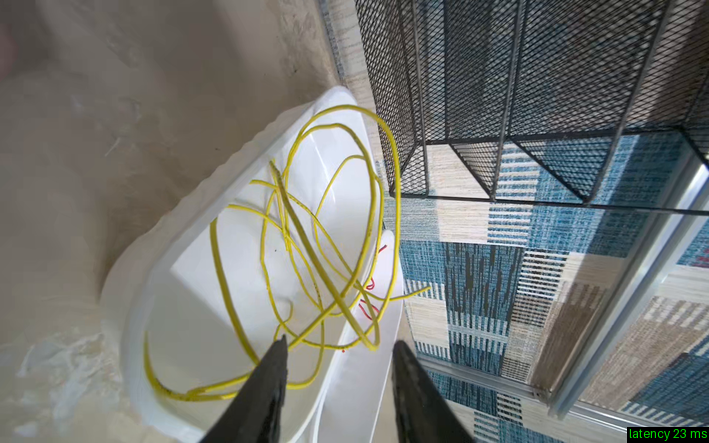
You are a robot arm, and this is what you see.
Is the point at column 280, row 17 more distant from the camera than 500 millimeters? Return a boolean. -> False
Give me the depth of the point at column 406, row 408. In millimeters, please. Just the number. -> 79
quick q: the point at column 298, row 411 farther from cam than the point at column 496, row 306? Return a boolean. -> False
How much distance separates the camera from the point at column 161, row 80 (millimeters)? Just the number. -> 149
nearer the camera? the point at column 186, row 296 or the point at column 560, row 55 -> point at column 186, row 296
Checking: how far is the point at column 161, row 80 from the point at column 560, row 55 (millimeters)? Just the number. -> 382
